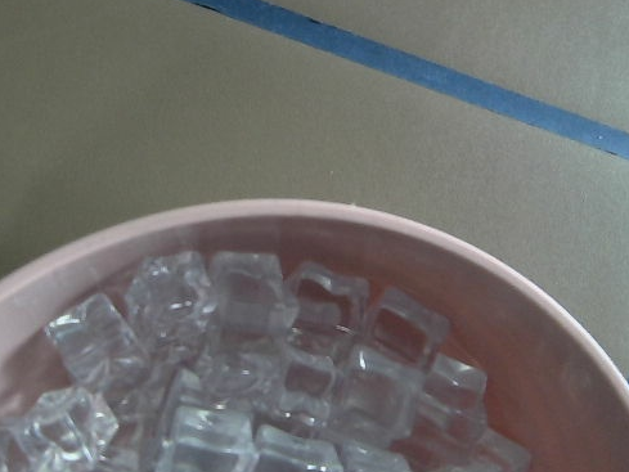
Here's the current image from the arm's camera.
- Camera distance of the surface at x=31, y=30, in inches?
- 8.2 inches.
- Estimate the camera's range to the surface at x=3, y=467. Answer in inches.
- 6.6 inches.
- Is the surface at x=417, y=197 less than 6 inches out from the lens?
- No.
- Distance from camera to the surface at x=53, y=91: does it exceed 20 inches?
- No.
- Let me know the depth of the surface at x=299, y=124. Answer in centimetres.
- 22.3 centimetres.
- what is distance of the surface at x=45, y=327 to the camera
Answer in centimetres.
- 16.3 centimetres.
